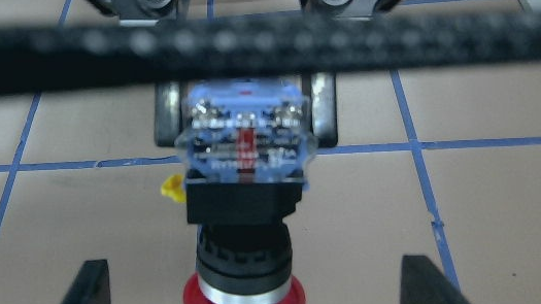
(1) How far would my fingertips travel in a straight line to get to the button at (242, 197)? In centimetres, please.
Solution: 4.9 cm.
